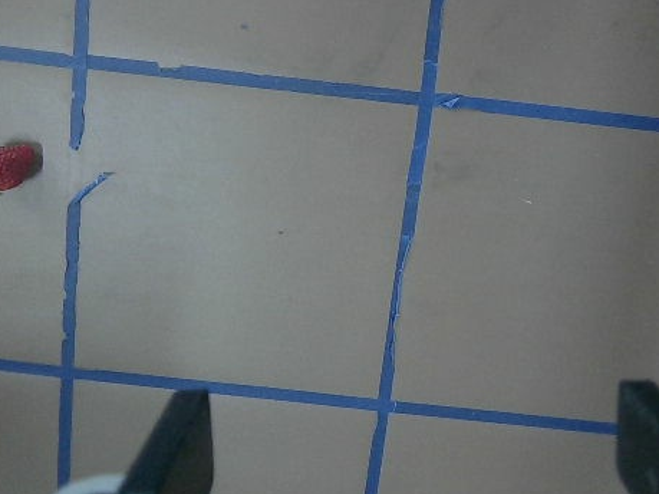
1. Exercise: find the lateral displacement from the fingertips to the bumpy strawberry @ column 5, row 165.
25.8 centimetres to the left
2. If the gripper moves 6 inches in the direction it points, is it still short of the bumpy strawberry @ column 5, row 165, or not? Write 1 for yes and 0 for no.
1
